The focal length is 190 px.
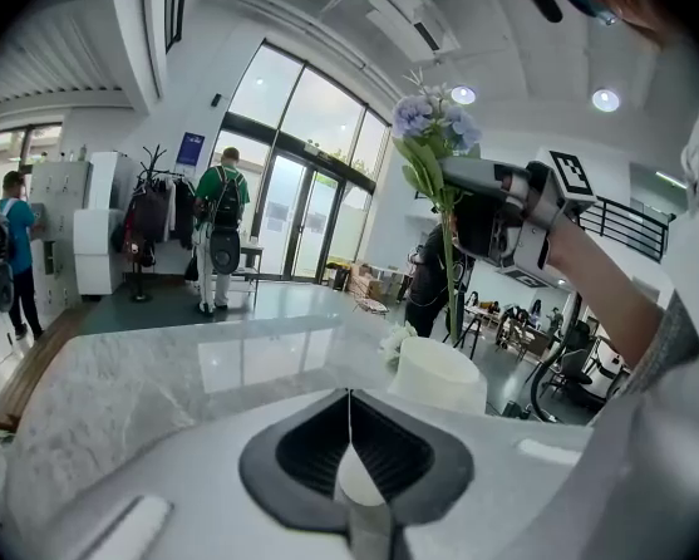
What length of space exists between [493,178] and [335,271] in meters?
4.032

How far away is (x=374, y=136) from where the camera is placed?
4.031 meters

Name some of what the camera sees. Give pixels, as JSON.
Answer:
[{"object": "held flowers", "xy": [433, 122]}, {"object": "vase", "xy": [438, 373]}]

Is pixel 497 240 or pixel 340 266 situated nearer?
pixel 497 240

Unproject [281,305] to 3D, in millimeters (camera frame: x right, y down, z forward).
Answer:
(-965, 359, 2584)

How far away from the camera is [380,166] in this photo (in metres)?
4.333

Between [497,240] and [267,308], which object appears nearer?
[497,240]

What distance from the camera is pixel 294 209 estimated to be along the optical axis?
11.290ft

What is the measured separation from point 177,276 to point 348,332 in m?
2.890

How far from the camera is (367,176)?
4230mm

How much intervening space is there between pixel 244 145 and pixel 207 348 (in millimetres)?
3472

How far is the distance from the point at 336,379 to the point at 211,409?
279mm

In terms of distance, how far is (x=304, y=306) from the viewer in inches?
109.42

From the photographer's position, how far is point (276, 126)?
105.70 inches

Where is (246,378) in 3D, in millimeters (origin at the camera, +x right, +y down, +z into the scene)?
(-220, 207, 342)

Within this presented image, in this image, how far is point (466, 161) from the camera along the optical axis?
0.160 metres

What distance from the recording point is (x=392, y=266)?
5262 mm
